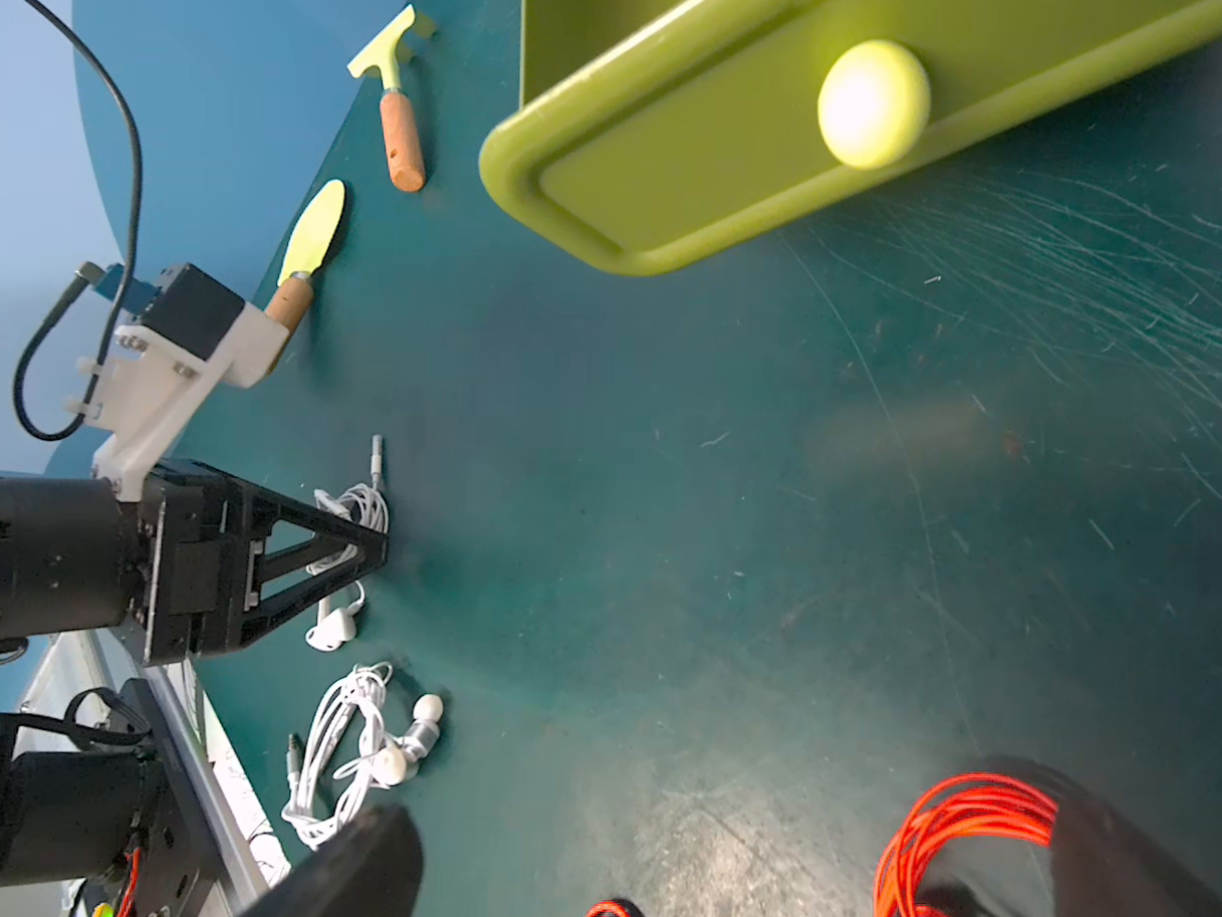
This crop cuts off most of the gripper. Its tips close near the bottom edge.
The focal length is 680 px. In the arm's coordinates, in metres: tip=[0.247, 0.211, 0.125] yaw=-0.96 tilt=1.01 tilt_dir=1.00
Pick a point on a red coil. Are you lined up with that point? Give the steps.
Red coil: pixel (893, 903)
Where the gripper would land, going straight down: (927, 843)
Error right in the image ≈ -0.011 m
Error up in the image ≈ -0.013 m
Image right, in the arm's axes = (cos(yaw), sin(yaw)) = (cos(-0.96), sin(-0.96)) = (0.574, -0.819)
Image up, in the arm's axes = (-sin(yaw), cos(yaw)) = (0.819, 0.574)
Move = error right × image right + error up × image up = -0.011 × (0.574, -0.819) + (-0.013) × (0.819, 0.574) = (-0.017, 0.002) m
New position = tip + move = (0.247, 0.211) + (-0.017, 0.002) = (0.230, 0.213) m
Length of the move = √((-0.017)² + 0.002²) = 0.017 m
Lined up (within 0.02 m)? 0.017 < 0.02, so yes
